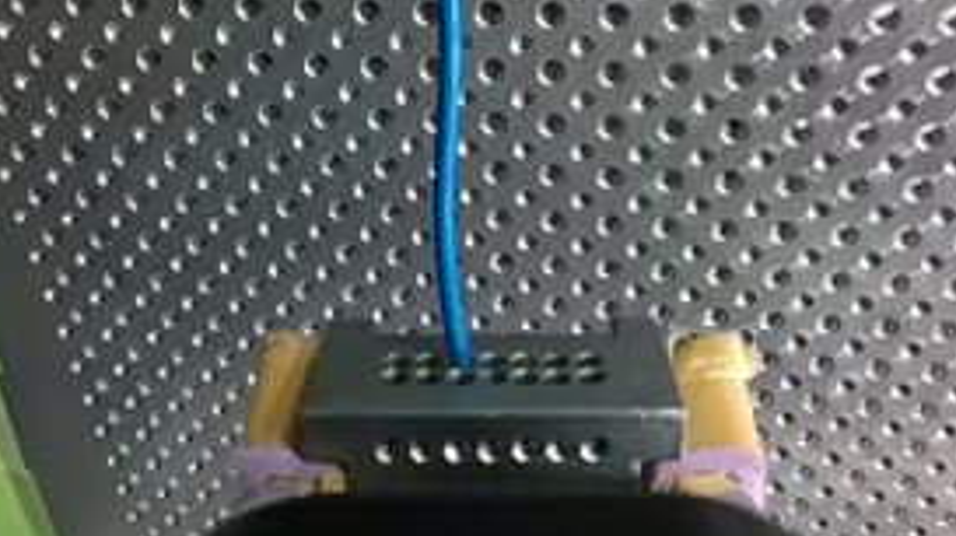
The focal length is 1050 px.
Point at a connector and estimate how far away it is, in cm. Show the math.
Location: (488, 418)
Endpoints: (302, 408), (677, 404)
Span in the image = sqrt((677 - 302)^2 + (408 - 404)^2) = 375 px
Actual span ≈ 4.0 cm
Depth = focal length * actual span / span in the image = 1050 * 4.0 / 375 = 11.2 cm
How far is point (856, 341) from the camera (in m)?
0.40
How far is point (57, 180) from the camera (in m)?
0.41
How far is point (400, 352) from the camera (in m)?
0.12
